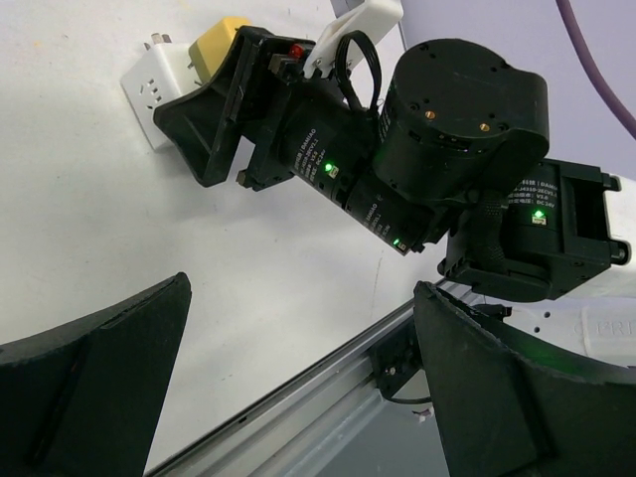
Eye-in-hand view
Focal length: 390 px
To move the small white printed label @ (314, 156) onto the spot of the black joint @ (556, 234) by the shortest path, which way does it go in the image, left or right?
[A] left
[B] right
[B]
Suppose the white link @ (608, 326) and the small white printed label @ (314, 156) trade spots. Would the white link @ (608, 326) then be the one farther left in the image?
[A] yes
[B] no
[A]
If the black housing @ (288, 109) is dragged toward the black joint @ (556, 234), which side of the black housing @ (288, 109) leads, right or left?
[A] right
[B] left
[A]
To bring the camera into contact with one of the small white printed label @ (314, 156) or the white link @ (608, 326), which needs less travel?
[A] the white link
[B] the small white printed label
[B]
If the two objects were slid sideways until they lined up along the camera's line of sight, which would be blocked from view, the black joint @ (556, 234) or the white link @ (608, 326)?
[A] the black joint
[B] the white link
[B]
